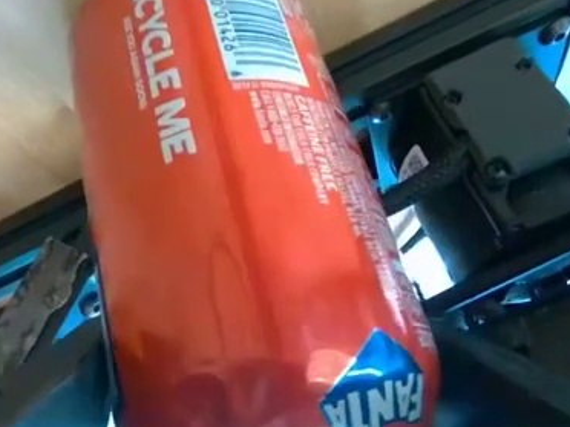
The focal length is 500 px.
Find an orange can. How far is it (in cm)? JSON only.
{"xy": [252, 245], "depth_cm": 8.2}
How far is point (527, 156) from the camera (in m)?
0.130
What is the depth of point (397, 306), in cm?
8.4
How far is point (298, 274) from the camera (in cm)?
8.1
